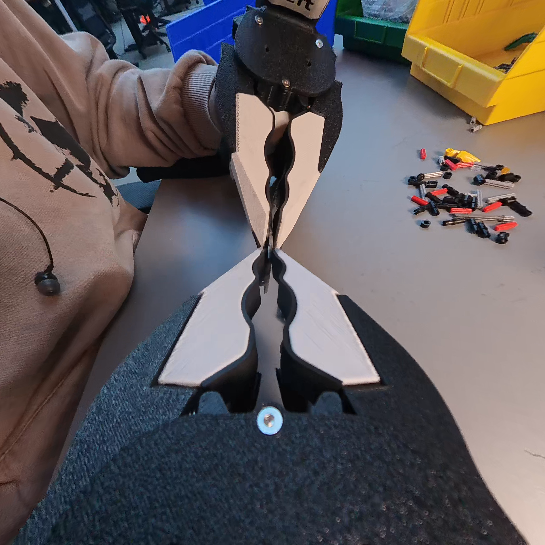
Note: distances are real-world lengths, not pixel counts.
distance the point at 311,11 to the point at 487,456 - 291 millimetres.
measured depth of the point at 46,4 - 2098 millimetres.
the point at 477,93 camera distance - 259 millimetres.
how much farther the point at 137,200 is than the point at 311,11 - 194 millimetres.
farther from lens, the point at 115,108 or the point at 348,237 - The point at 115,108.
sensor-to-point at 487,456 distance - 126 millimetres.
